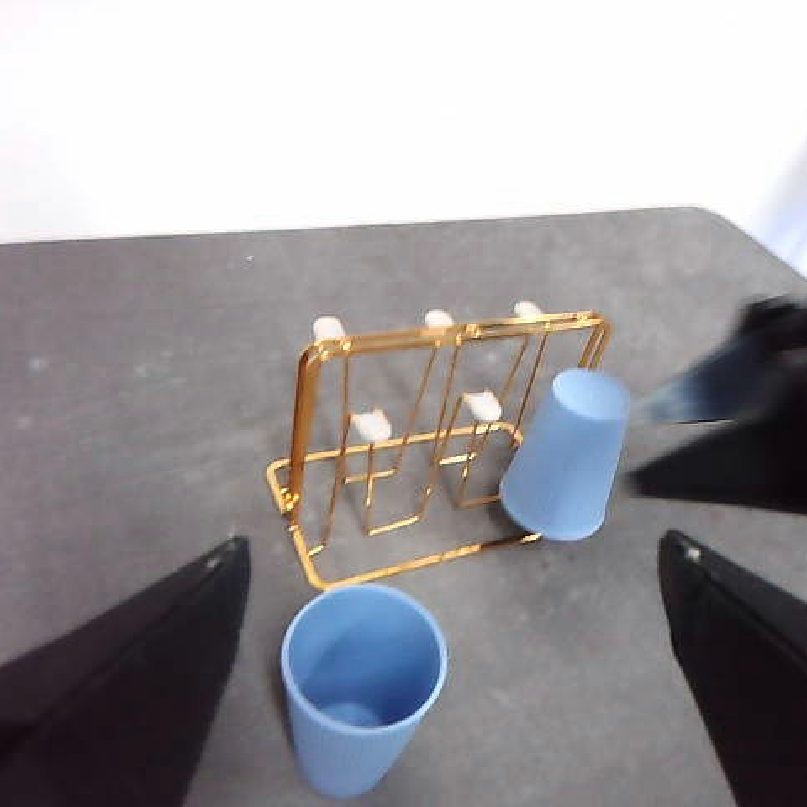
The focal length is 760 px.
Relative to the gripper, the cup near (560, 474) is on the right.
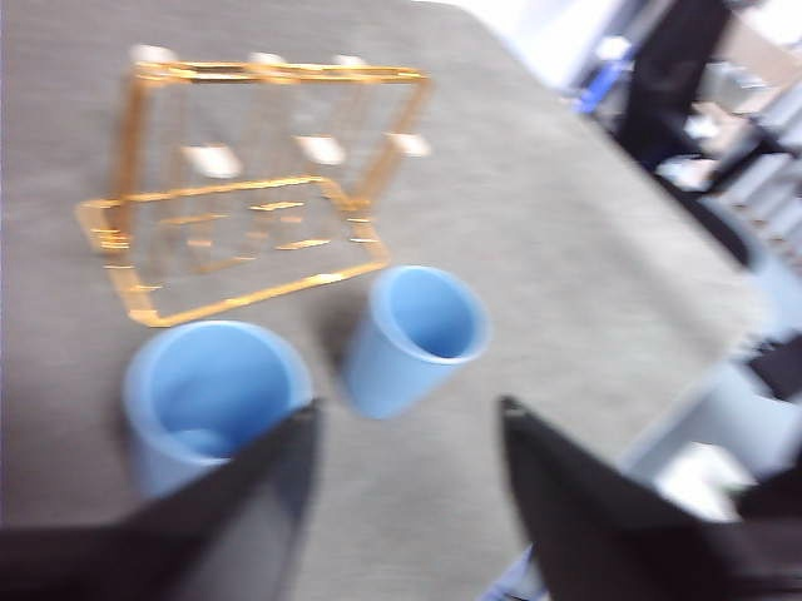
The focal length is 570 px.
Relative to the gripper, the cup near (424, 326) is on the right.
